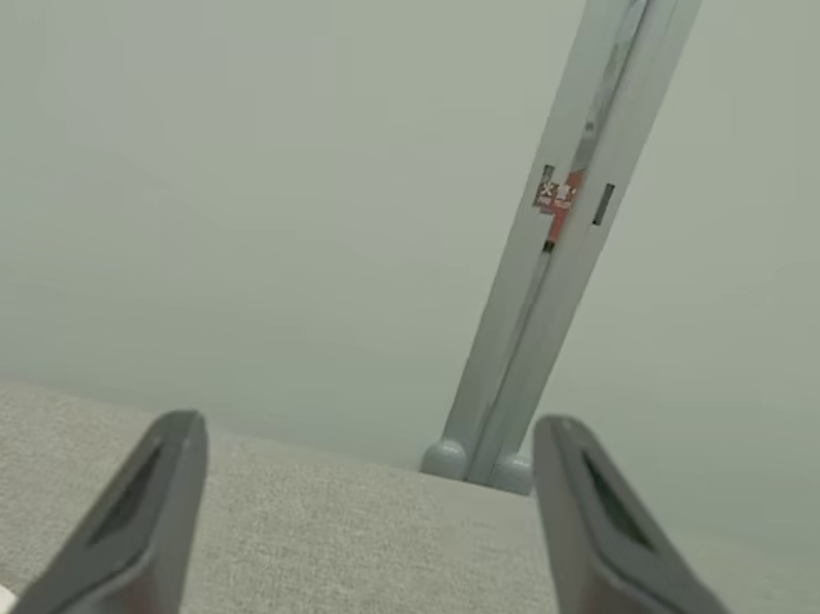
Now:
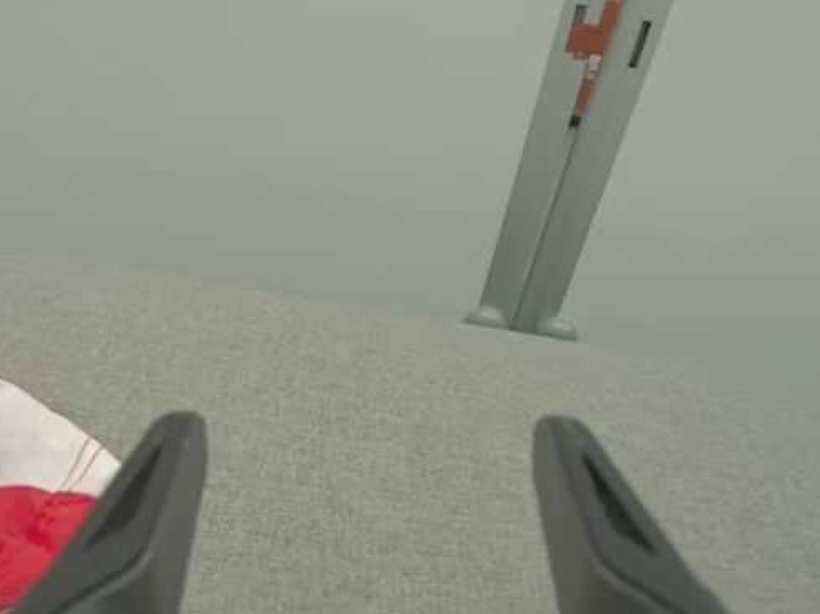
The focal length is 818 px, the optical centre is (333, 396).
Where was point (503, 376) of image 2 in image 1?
[458, 542]
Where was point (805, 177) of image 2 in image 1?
[759, 335]
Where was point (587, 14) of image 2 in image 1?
[554, 173]
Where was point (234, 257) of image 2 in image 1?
[201, 377]
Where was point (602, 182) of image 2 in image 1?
[564, 328]
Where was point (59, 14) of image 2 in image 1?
[47, 136]
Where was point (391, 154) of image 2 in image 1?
[362, 289]
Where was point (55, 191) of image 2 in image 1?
[28, 301]
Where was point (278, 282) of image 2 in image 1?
[243, 404]
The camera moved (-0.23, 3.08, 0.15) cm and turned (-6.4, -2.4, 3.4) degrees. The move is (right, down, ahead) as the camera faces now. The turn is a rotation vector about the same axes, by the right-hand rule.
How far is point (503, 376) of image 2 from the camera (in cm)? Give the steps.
Match in image 1: (458, 542)
Lens distortion: small
Without the rotation = (458, 542) rotated by (6.4, 2.4, -3.4) degrees = (497, 441)
Disparity in y = 441 − 376 = 65 px
Pixels from centre = 441 − 396 = 45 px
Depth = (focal length × move down − pixels from centre × move ahead) / disparity = (818 × 3.08 − 45 × 0.15) / 65 = (2519.44 − 6.75) / 65 = 2512.69 / 65 = 38.7 cm
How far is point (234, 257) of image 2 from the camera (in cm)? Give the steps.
Match in image 1: (201, 377)
Lens distortion: small
Without the rotation = (201, 377) rotated by (6.4, 2.4, -3.4) degrees = (231, 292)
Disparity in y = 292 − 257 = 35 px
Pixels from centre = 292 − 396 = -104 px
Depth = (focal length × move down − pixels from centre × move ahead) / disparity = (818 × 3.08 − (-104) × 0.15) / 35 = (2519.44 − (-15.6)) / 35 = 2535.04 / 35 = 72.4 cm
